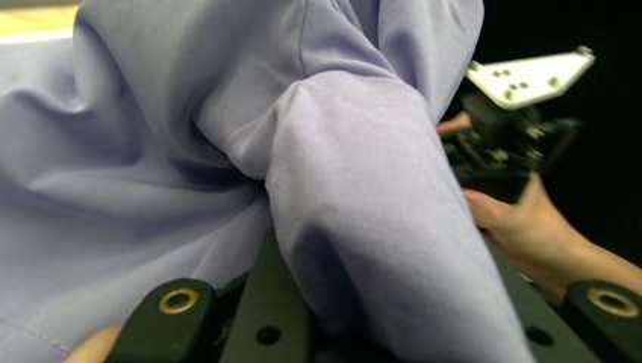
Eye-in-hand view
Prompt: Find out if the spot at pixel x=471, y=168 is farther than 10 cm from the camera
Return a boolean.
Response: True

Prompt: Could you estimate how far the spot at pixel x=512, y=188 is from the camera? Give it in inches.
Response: About 9.1 in.

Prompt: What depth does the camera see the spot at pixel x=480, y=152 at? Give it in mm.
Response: About 233 mm.

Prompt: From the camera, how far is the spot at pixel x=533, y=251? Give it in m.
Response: About 0.238 m.

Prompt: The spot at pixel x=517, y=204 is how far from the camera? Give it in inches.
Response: About 9.2 in.

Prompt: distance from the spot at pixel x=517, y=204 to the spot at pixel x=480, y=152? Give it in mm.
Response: About 46 mm.

